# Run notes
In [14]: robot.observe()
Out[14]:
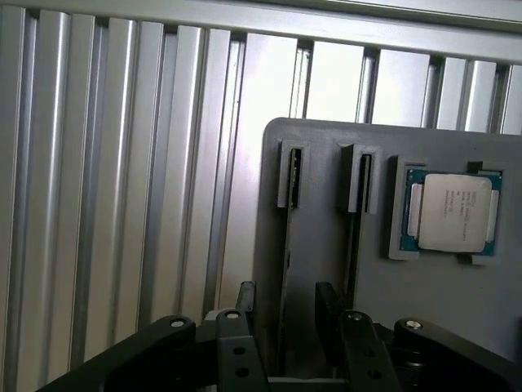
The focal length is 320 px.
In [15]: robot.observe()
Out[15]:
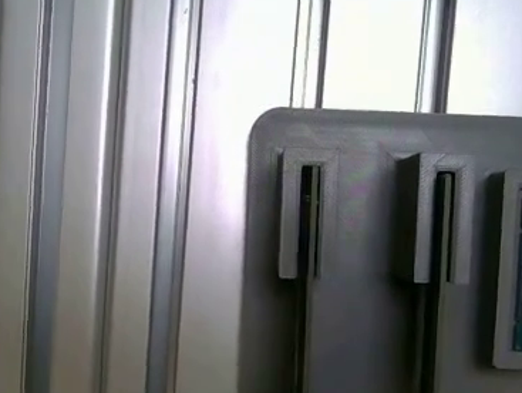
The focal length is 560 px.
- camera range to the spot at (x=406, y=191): 160 mm.
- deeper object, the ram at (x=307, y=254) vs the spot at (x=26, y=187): The spot at (x=26, y=187).
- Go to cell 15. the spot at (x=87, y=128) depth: 179 mm.
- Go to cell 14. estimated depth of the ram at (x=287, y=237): 176 mm.
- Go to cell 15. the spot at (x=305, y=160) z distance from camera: 154 mm.
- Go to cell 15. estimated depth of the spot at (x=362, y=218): 170 mm.
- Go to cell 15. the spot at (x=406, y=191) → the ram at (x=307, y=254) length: 35 mm.
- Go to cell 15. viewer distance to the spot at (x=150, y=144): 179 mm.
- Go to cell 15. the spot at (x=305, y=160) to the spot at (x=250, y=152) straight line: 25 mm.
